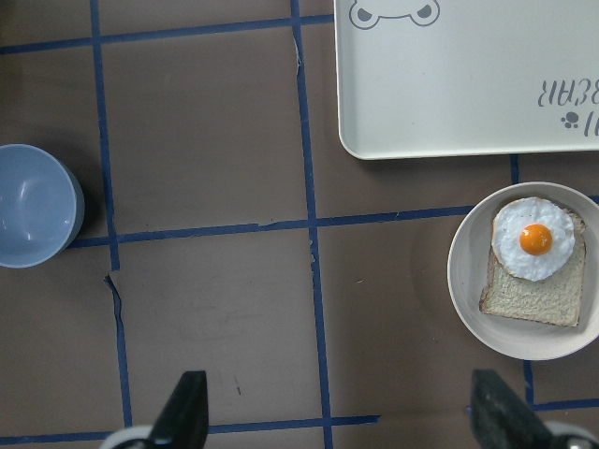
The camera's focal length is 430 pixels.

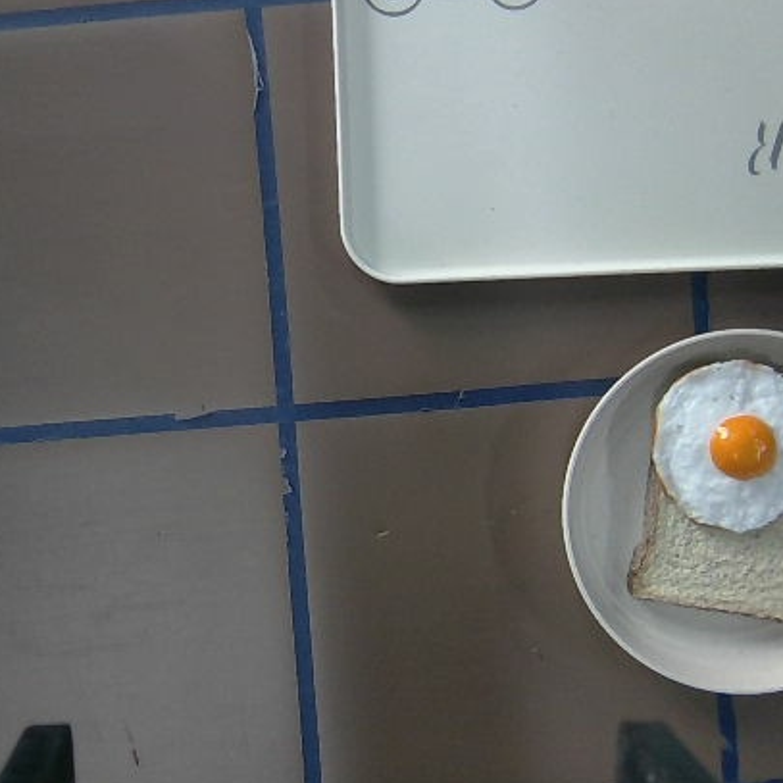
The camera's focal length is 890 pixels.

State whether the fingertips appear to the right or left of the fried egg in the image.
left
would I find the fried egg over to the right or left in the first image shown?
right
